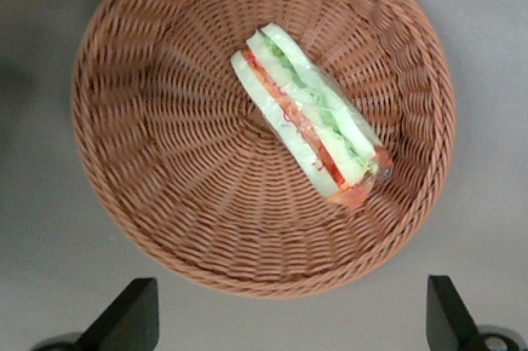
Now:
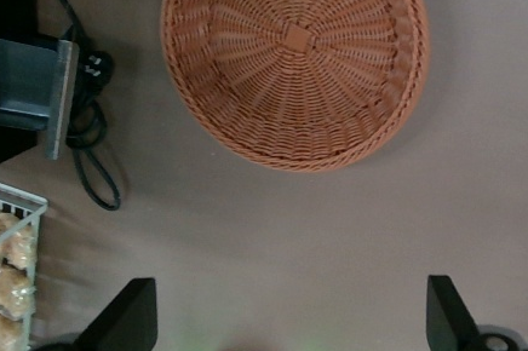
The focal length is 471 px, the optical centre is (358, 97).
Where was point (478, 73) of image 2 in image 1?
[489, 196]
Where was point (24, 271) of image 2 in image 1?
out of view
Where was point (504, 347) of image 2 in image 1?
on the gripper
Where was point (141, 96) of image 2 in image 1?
[22, 144]
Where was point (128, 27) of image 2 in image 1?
[26, 46]
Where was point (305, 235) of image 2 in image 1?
out of view
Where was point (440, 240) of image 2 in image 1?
out of view
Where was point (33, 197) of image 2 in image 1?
out of view
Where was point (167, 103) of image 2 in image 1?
[60, 161]
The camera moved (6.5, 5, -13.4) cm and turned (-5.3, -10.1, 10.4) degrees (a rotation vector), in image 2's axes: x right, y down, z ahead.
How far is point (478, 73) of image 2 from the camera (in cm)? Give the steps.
In image 1: (489, 196)
Lens distortion: small
With the camera's turn undone = (489, 196) rotated by (5.3, 10.1, -10.4) degrees = (594, 122)
Shift in x = 594 - 478 = 116 px
Pixels from centre = 594 - 358 = 236 px
Depth = (focal length × move right - pixels from centre × move ahead) / shift = (471 × 6.5 - 236 × (-13.4)) / 116 = (3061.5 - (-3162.4)) / 116 = 6223.9 / 116 = 53.7 cm
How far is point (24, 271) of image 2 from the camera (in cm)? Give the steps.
In image 1: out of view, so can't triangulate
Depth ≈ 69.9 cm
